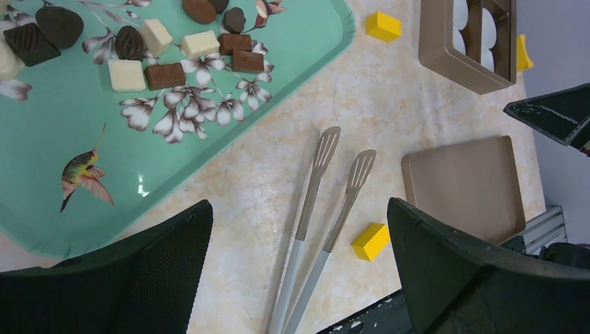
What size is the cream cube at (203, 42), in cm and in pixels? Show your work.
Real span ≈ 3.7 cm
Endpoints: (182, 49), (216, 39)
Span in pixels = √((216 − 182)² + (49 − 39)²) = 35 px
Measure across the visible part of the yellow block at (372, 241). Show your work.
Real span ≈ 3.3 cm
Endpoints: (363, 232), (381, 250)
Span in pixels = √((381 − 363)² + (250 − 232)²) = 25 px
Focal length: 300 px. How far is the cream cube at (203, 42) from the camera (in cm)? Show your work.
Depth = focal length × real span ÷ span in pixels = 300 × 3.7 ÷ 35 = 31.7 cm
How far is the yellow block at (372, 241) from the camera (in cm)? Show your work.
Depth = focal length × real span ÷ span in pixels = 300 × 3.3 ÷ 25 = 39.6 cm
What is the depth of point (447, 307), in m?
0.088
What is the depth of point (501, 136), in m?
0.630
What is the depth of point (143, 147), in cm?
29.1
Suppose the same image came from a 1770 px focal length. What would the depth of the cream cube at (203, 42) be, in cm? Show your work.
Depth = focal length × real span ÷ span in pixels = 1770 × 3.7 ÷ 35 = 187.1 cm
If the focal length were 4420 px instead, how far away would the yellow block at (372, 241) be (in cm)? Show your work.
Depth = focal length × real span ÷ span in pixels = 4420 × 3.3 ÷ 25 = 583.4 cm
